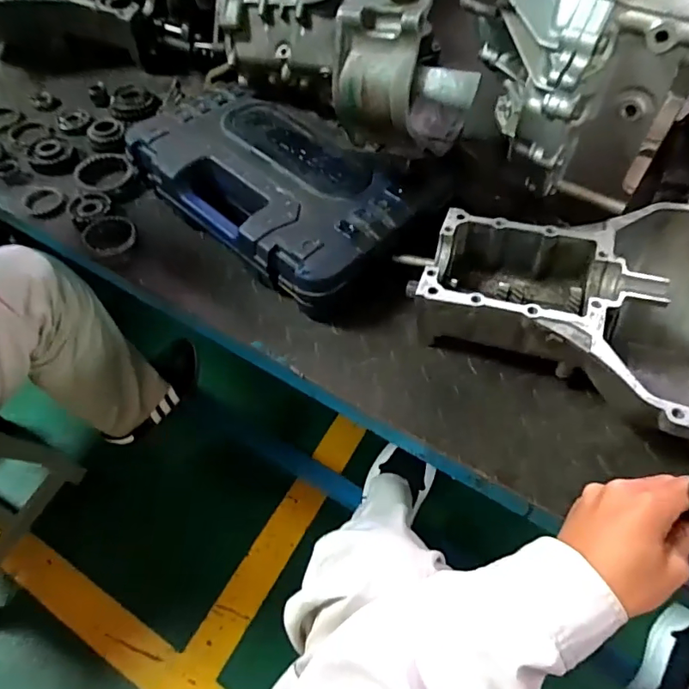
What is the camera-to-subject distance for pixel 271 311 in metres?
0.604

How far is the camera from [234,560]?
1.064 metres

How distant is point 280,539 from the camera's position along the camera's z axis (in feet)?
3.595

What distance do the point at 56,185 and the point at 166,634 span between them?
836 millimetres

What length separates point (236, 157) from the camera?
0.620m

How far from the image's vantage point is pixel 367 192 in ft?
1.982

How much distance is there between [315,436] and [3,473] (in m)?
0.652

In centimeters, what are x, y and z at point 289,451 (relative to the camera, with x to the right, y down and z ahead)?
(-12.3, 24.2, 112.5)

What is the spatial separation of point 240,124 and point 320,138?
109 mm

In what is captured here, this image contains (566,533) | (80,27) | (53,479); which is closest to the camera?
(566,533)

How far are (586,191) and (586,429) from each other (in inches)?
12.04

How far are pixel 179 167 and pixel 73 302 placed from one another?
0.242 metres

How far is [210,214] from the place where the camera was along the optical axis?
0.597 meters

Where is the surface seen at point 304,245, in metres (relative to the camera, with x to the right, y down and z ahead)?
(-0.044, -0.110, 0.550)

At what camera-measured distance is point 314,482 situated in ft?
3.700

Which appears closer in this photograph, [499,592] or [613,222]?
[499,592]

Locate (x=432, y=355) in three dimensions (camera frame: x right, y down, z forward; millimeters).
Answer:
(102, 12, 574)

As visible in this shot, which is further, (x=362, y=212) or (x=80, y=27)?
(x=80, y=27)

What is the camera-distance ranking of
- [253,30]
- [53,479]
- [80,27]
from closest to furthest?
[253,30]
[80,27]
[53,479]

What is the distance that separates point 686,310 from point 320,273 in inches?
16.47

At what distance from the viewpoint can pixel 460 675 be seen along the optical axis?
12.83 inches

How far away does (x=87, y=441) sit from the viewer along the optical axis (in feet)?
3.628

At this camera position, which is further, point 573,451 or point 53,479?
point 53,479
